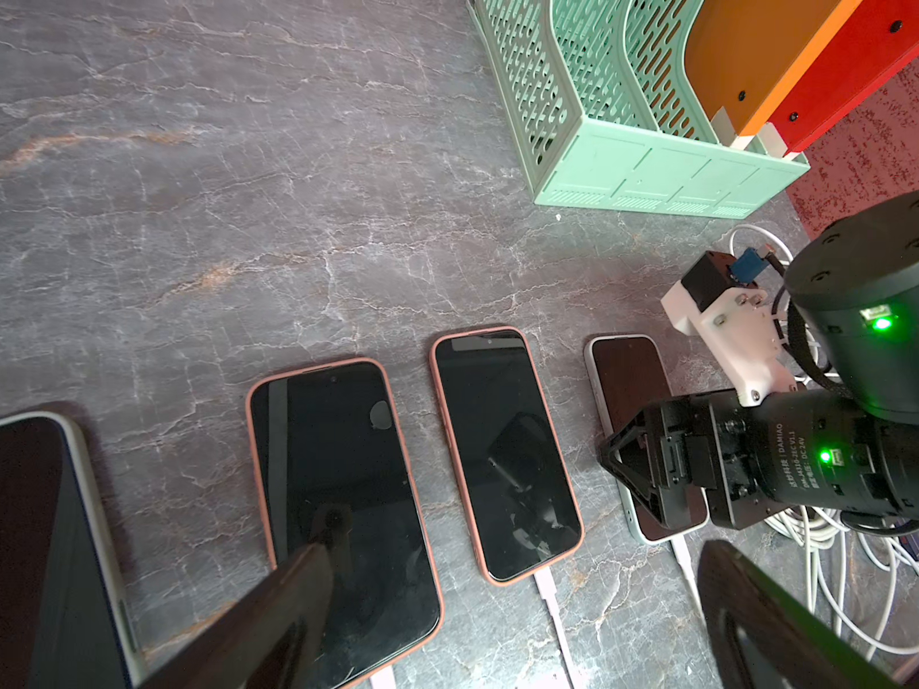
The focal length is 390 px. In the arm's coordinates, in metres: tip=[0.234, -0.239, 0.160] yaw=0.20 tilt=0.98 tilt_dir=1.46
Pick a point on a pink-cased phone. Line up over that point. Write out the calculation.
Pink-cased phone: at (447, 422)
Going straight down, the gripper lands at: (405, 549)
Offset right in the image ≈ 0.019 m
Offset up in the image ≈ 0.069 m
Image right, in the arm's axes = (cos(yaw), sin(yaw)) = (cos(0.20), sin(0.20)) = (0.980, 0.199)
Image up, in the arm's axes = (-sin(yaw), cos(yaw)) = (-0.199, 0.980)
Move = offset right × image right + offset up × image up = 0.019 × (0.980, 0.199) + 0.069 × (-0.199, 0.980) = (0.005, 0.071) m
Target = tip + move = (0.234, -0.239) + (0.005, 0.071) = (0.239, -0.168) m
Length of the move = √(0.005² + 0.071²) = 0.071 m
Lined up before moving (within 0.02 m)? 0.071 ≥ 0.02, so no
